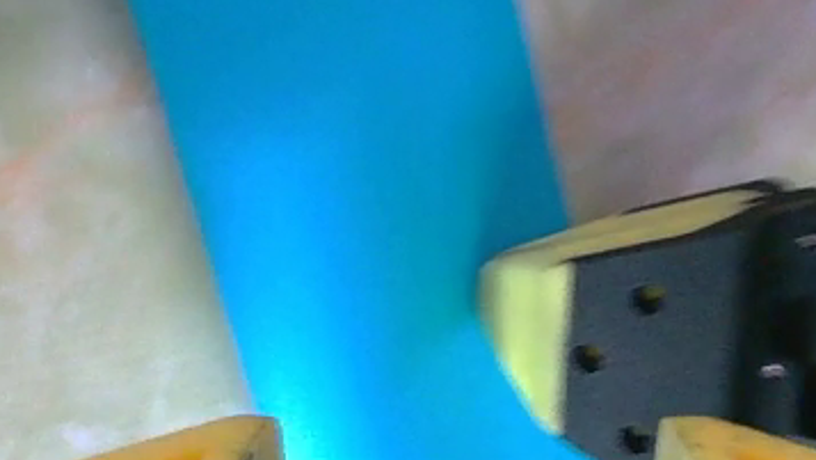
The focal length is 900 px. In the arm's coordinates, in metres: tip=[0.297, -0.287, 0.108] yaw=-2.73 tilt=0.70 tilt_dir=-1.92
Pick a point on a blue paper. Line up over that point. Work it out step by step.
Blue paper: at (323, 3)
Where the gripper would land: (225, 259)
Offset right in the image: about 0.020 m
Offset up in the image: about 0.053 m
Image right, in the arm's axes = (cos(yaw), sin(yaw)) = (cos(-2.73), sin(-2.73)) = (-0.916, -0.400)
Image up, in the arm's axes = (-sin(yaw), cos(yaw)) = (0.400, -0.916)
Move = offset right * image right + offset up * image up = 0.020 * (-0.916, -0.400) + 0.053 * (0.400, -0.916) = (0.003, -0.057) m
New position = tip + move = (0.297, -0.287) + (0.003, -0.057) = (0.300, -0.344) m
Length of the move = sqrt(0.003^2 + (-0.057)^2) = 0.057 m
Lined up already (within 0.02 m)? 0.057 >= 0.02, so no
